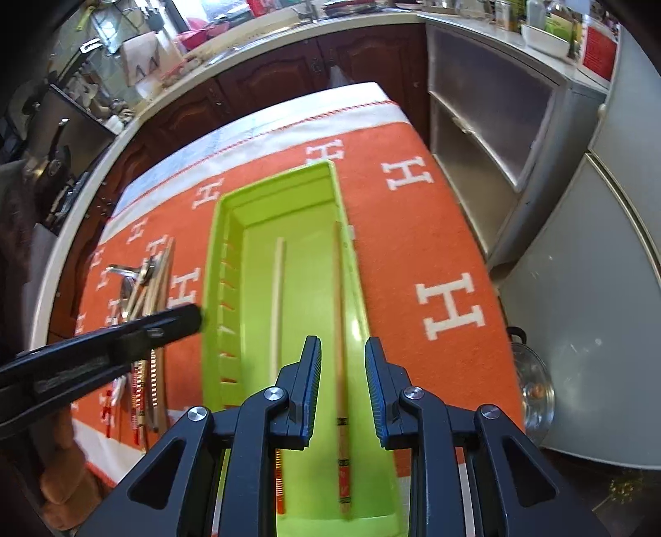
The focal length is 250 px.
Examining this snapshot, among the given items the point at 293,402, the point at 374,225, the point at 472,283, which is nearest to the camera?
the point at 293,402

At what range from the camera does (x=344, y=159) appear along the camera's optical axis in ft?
0.90

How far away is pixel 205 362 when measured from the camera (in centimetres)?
15.8

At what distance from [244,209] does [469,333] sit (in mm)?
237

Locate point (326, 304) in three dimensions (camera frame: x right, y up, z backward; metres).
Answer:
(-0.013, -0.017, -0.201)

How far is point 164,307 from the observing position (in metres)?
0.24

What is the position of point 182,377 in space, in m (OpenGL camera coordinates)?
(-0.159, -0.094, -0.203)

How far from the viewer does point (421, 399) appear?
0.241ft

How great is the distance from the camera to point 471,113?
0.54 metres

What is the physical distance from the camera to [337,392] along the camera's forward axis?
16.9 centimetres

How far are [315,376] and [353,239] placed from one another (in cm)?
15.3

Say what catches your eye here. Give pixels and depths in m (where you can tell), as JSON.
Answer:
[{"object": "lime-green tray", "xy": [273, 185], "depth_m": 0.222}, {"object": "glass pot lid", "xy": [535, 392]}, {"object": "pale appliance", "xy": [599, 310]}]

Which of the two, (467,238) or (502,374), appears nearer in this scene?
(502,374)

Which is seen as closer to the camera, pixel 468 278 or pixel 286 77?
pixel 468 278

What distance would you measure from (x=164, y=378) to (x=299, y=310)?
17.2 cm

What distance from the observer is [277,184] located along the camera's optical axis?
222mm

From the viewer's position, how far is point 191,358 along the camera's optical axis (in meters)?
0.21

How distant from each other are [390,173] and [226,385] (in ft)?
0.84
